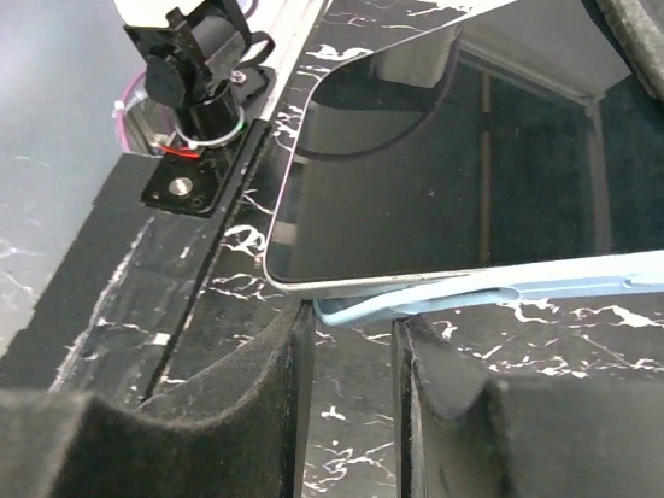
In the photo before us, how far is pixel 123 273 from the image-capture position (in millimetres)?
455

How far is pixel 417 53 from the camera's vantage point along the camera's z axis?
12.6 cm

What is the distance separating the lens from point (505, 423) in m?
0.037

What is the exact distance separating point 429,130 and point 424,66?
0.020m

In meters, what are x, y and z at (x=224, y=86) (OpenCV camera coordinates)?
(-0.094, -0.144, 0.472)

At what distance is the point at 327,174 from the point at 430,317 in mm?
303

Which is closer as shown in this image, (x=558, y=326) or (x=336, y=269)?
(x=336, y=269)

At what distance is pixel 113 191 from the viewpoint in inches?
19.81

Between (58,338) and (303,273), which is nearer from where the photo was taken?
(303,273)

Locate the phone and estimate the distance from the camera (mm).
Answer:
[436,177], 105 mm

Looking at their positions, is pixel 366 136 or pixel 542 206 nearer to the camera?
pixel 542 206

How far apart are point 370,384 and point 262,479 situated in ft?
1.062

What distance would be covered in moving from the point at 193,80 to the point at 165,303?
0.181 metres

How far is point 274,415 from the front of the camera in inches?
3.13

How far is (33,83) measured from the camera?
0.596 meters

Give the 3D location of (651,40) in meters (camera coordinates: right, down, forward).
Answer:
(0.054, -0.035, 0.083)

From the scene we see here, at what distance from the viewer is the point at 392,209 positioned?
0.109m

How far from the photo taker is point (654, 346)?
37.9cm
